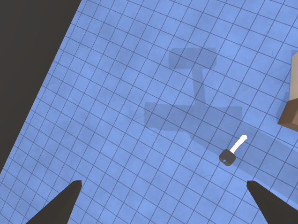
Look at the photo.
what depth is the point at <261, 94> at
a: 0.332 m
b: 0.678 m
c: 1.383 m
Answer:
a
Which is farther from the spot the photo was taken from, the point at <35, 25> or the key at <230, 153>?
a: the key at <230, 153>
b: the point at <35, 25>
Answer:
b
How far into the scene is the point at <45, 31>, counting from the camera?
a: 1.084 m
b: 0.493 m
Answer:
b
From this vantage point, how far off is the point at <165, 214>?
a: 0.193 m
b: 0.104 m
c: 0.358 m
d: 0.056 m
Answer:
c
What's the distance to the point at <97, 198> from the camera position?
a: 0.631 m
b: 0.389 m
Answer:
b
How far is the key at <230, 153> to the point at <45, 31>?
a: 0.216 m
b: 0.103 m
c: 0.959 m
d: 0.455 m
Answer:
d
